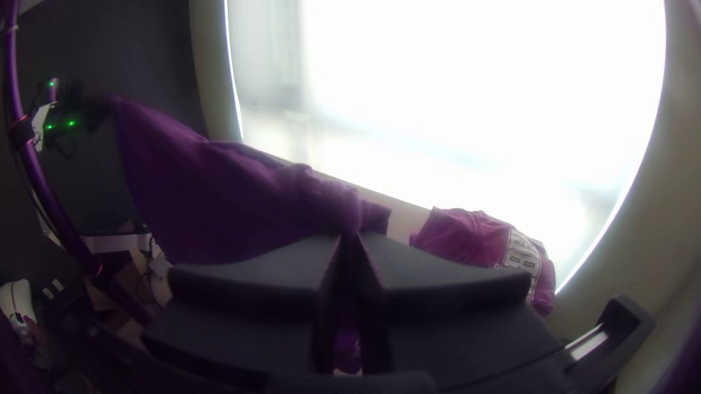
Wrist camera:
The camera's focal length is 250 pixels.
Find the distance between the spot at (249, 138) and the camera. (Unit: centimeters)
147.9 centimeters from the camera.

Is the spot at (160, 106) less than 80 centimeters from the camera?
no

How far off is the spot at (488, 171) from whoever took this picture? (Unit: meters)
About 0.764 meters from the camera.

